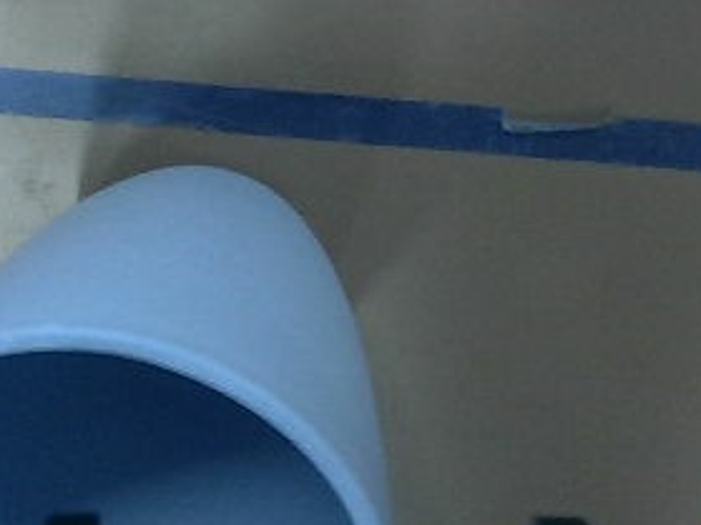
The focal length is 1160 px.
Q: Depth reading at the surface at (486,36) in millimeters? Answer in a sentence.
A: It's about 226 mm away.
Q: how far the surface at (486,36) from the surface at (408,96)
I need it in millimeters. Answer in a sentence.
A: I'd say 19 mm.
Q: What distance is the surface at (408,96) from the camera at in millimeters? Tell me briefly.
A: 231 mm.
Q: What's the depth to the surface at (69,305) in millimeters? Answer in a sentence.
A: I'd estimate 147 mm.
